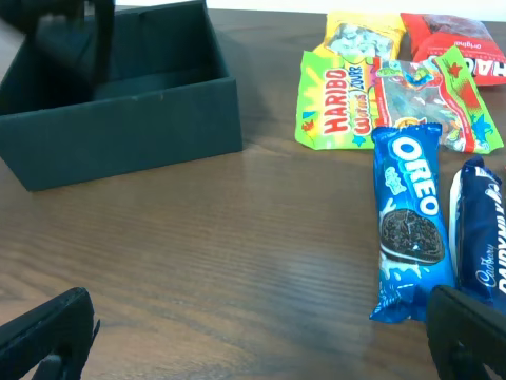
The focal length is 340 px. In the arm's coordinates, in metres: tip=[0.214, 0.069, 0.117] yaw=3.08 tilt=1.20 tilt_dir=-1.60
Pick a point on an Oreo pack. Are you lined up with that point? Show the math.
Oreo pack: at (415, 260)
Going straight down, the gripper lands: below the picture
Error right in the picture ~ 0.088 m
Error up in the picture ~ 0.068 m
Picture right, in the arm's axes = (cos(yaw), sin(yaw)) = (cos(3.08), sin(3.08)) = (-0.998, 0.062)
Picture up, in the arm's axes = (-sin(yaw), cos(yaw)) = (-0.062, -0.998)
Move = error right * picture right + error up * picture up = 0.088 * (-0.998, 0.062) + 0.068 * (-0.062, -0.998) = (-0.092, -0.062) m
New position = tip + move = (0.214, 0.069) + (-0.092, -0.062) = (0.122, 0.007) m
Length of the move = sqrt((-0.092)**2 + (-0.062)**2) = 0.111 m
Lined up (within 0.02 m)? 0.111 >= 0.02, so no
